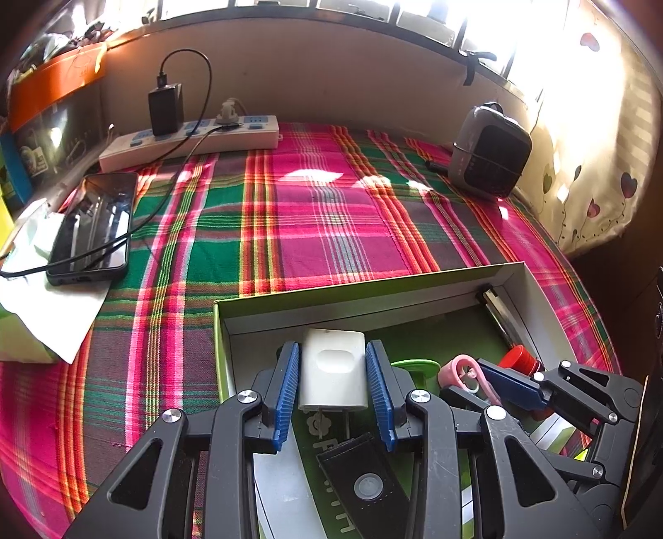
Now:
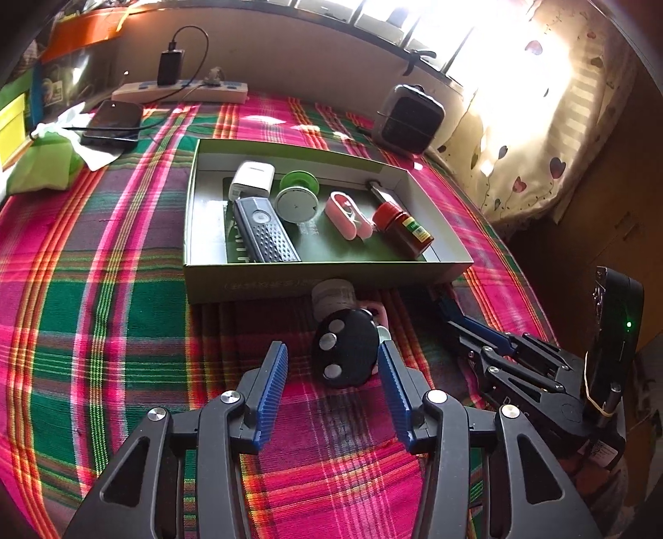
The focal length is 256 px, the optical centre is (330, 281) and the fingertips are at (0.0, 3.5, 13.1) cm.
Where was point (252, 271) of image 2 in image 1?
out of view
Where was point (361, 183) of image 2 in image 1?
[469, 293]
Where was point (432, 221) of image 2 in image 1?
[549, 338]
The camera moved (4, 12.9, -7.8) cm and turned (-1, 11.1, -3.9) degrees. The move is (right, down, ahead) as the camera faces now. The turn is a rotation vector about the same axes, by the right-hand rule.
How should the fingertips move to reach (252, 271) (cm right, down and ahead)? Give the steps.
Match in image 1: out of view, so can't triangulate
Depth by eye ≈ 12.8 cm
Right of the camera ≈ -4.1 cm
Down from the camera ≈ -0.5 cm
Offset = (right, down, depth) - fingertips = (-4.1, -0.5, 12.8) - (0.0, 3.5, 13.1) = (-4.1, -4.0, -0.3) cm
Between the fingers? no
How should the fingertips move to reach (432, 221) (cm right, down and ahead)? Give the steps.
Match in image 1: (549, 338)
Lens distortion: too large to triangulate
Depth by eye ≈ 26.5 cm
Right of the camera ≈ 11.4 cm
Down from the camera ≈ -6.8 cm
Offset = (right, down, depth) - fingertips = (11.4, -6.8, 26.5) - (0.0, 3.5, 13.1) = (11.4, -10.3, 13.4) cm
Between the fingers? no
